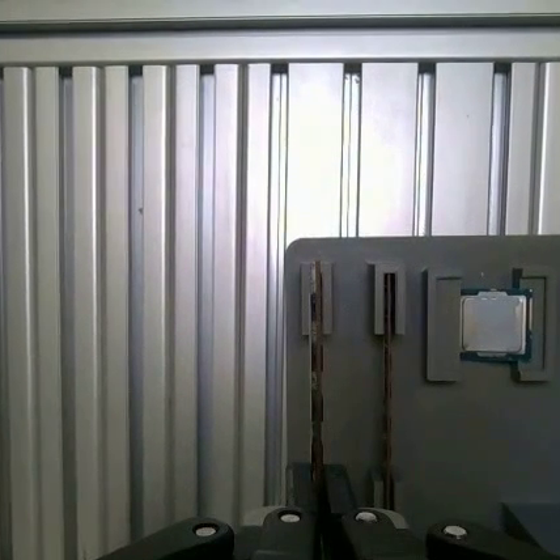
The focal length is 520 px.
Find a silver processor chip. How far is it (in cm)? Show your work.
Position in the image: (495, 314)
Edge pixels: (461, 323), (527, 323)
Apparent span = 527 - 461 = 66 px
True span ≈ 3.2 cm
Distance = focal length · true span / apparent span = 520 · 3.2 / 66 = 25.2 cm
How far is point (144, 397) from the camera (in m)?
0.291
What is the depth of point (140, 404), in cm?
29.2
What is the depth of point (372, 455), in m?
0.280
